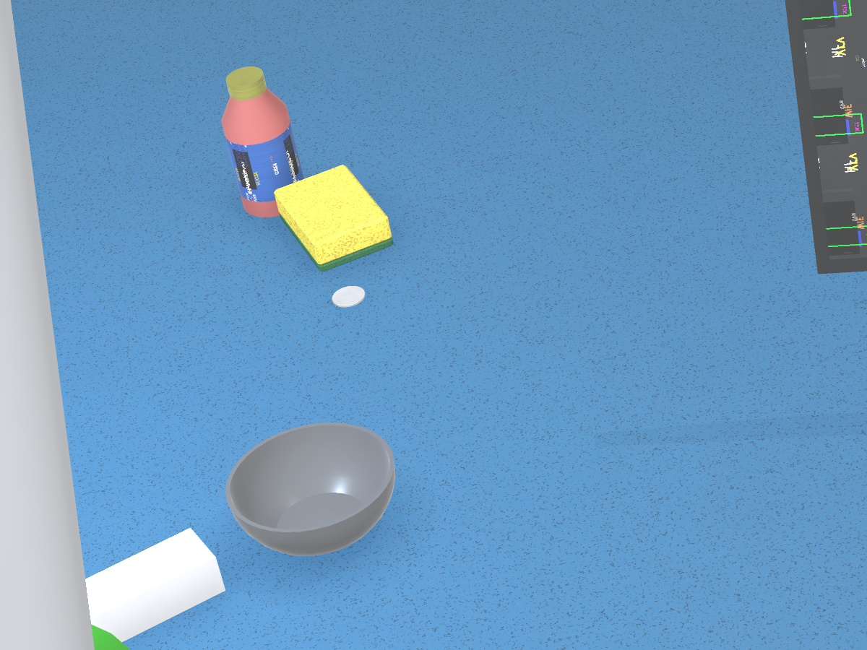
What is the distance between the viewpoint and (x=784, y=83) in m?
2.23

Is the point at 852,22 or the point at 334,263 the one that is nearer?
the point at 852,22

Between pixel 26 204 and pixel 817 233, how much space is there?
2.135 ft

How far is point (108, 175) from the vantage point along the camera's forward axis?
90.57 inches

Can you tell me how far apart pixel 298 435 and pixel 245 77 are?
15.18 inches

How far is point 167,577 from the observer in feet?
5.90

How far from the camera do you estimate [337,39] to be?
242.1cm

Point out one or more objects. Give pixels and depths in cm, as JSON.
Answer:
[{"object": "coin", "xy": [348, 296], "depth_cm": 208.4}, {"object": "block", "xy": [153, 586], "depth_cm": 179.5}]

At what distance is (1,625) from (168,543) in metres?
0.40

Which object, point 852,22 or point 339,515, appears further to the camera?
point 339,515

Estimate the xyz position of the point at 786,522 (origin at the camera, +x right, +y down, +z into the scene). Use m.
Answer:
(0.230, 0.129, 1.782)

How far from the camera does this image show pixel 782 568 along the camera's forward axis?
1.75 metres

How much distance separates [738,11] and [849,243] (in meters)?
0.60

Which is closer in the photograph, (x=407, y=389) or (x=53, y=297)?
(x=407, y=389)

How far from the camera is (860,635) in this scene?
1.68m

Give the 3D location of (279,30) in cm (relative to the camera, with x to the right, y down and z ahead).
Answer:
(-13.9, -26.4, 245.4)

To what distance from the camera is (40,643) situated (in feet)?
4.74

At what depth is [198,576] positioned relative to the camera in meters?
1.81
